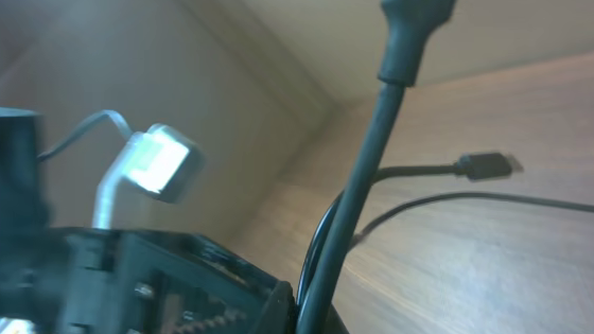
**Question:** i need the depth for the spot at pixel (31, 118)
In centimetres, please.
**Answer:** Roughly 20.0 centimetres.

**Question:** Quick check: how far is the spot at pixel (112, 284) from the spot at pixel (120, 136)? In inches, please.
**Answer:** Straight line: 27.1 inches.

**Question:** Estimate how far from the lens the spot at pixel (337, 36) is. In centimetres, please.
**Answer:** It's roughly 71.1 centimetres from the lens.

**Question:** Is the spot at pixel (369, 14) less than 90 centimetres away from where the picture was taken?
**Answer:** yes

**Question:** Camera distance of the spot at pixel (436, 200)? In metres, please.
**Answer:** The depth is 0.433 metres.

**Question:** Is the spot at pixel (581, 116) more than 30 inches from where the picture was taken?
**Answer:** no

